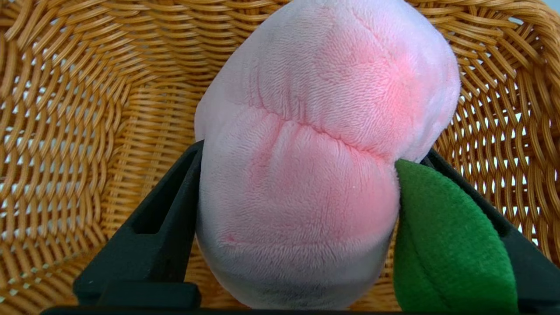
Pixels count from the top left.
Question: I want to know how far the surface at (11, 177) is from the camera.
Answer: roughly 14.7 cm

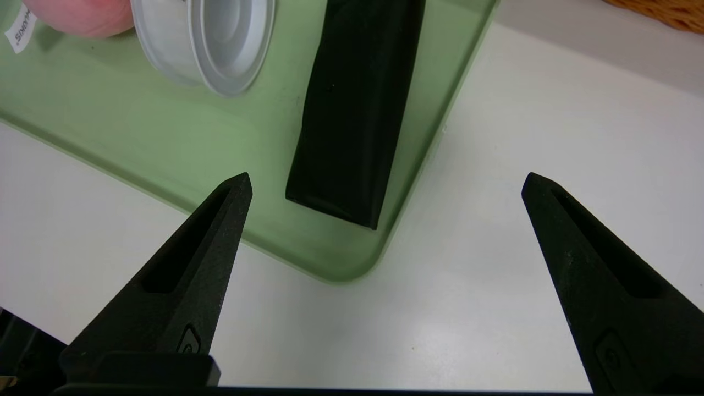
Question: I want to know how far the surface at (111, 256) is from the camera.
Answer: roughly 28.6 cm

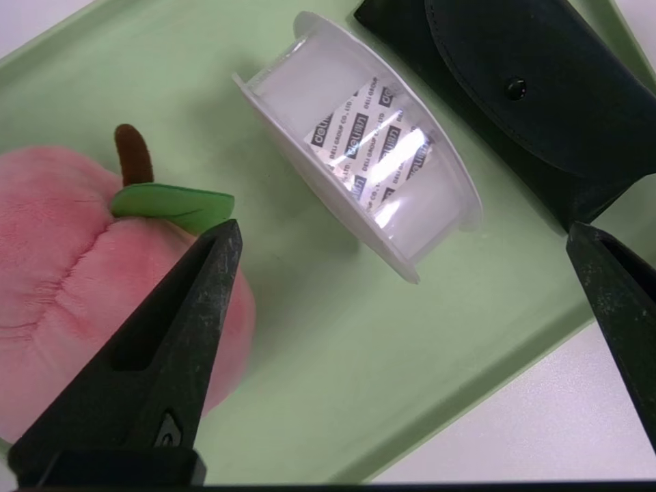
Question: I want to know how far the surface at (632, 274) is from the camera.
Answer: roughly 9.2 cm

